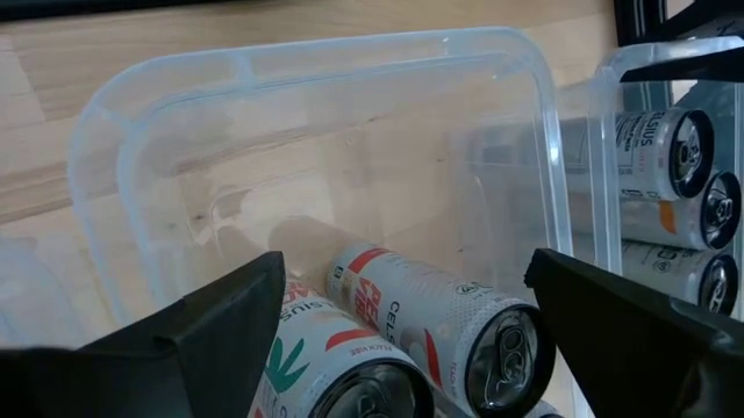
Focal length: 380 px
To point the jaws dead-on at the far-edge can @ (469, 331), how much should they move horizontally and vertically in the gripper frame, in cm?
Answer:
right: 3.3 cm; down: 5.1 cm
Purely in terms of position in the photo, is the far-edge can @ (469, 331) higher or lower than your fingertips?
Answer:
lower
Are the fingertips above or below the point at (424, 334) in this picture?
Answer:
above
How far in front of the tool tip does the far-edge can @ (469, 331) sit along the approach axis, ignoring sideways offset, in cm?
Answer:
about 3.8 cm
